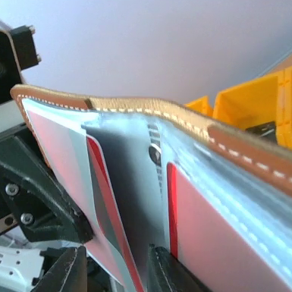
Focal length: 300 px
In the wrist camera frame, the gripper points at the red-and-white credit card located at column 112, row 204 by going up.
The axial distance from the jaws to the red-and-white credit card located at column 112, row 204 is 16 millimetres.
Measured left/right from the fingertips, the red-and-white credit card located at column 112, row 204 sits 2 millimetres left.
